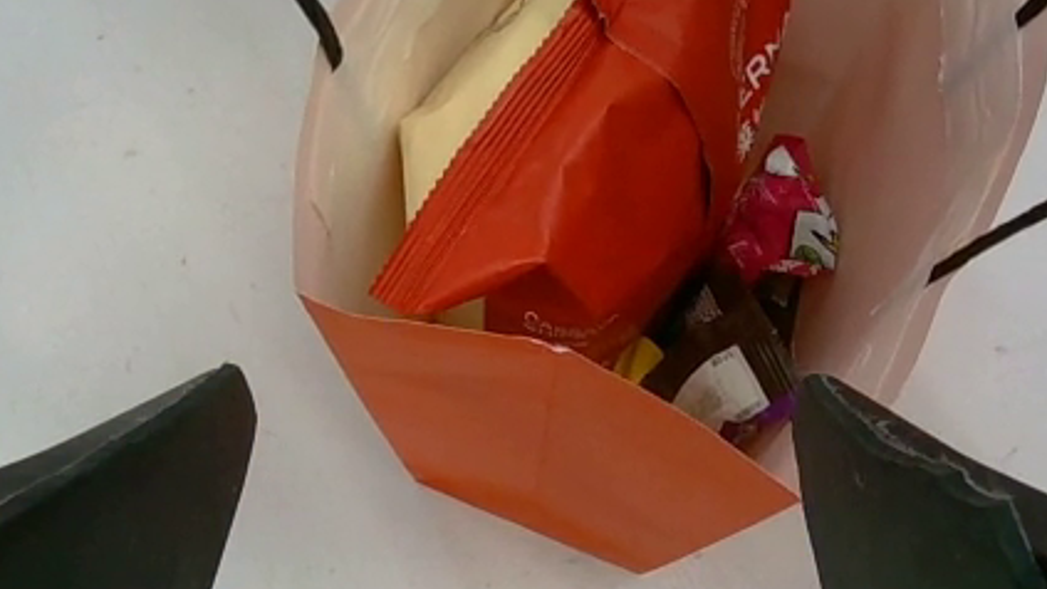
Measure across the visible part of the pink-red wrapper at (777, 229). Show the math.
True size ~ 4.5 cm
Endpoints: (763, 154), (787, 278)
Size in pixels = sqrt((787 - 763)**2 + (278 - 154)**2) = 126 px
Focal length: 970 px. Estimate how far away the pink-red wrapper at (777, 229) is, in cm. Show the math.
Distance = focal length * true size / size in pixels = 970 * 4.5 / 126 = 34.6 cm
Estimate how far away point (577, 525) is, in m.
0.373
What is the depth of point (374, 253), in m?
0.247
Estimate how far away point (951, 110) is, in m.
0.267
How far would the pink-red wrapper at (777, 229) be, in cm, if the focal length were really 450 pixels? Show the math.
Distance = focal length * true size / size in pixels = 450 * 4.5 / 126 = 16.1 cm
